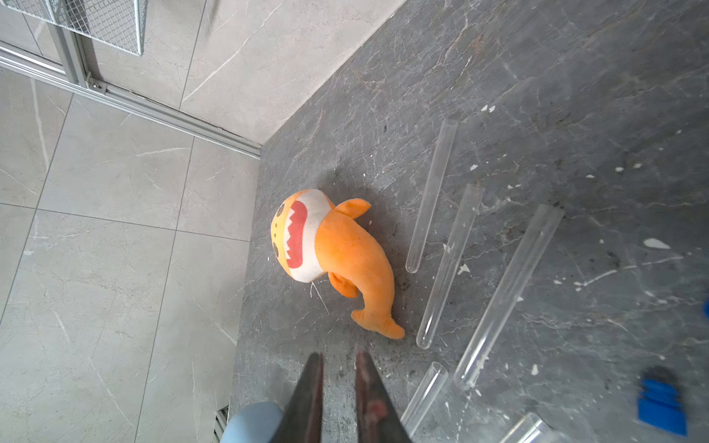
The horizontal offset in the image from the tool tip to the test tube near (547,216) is 5.8 in right.
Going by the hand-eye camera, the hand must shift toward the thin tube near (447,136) up.
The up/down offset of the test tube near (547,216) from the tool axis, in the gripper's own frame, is 0.5 in up.
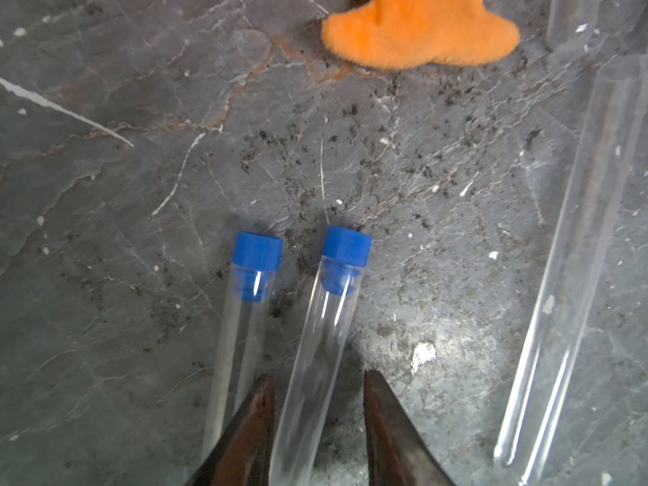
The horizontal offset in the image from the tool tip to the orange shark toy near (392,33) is 0.9 in right.
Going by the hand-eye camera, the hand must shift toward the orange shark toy up.
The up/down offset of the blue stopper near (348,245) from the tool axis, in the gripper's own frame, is 1.7 in up.
